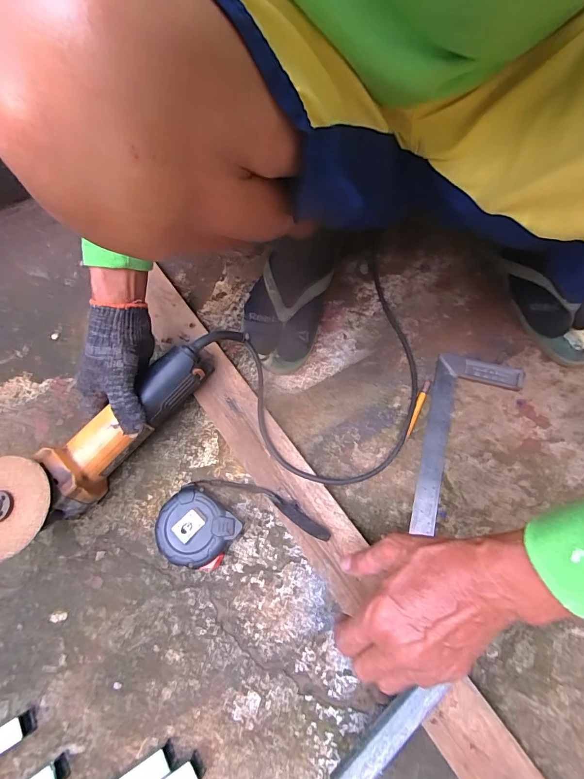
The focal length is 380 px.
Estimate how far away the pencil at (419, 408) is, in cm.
46.5
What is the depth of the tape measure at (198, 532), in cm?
41.5
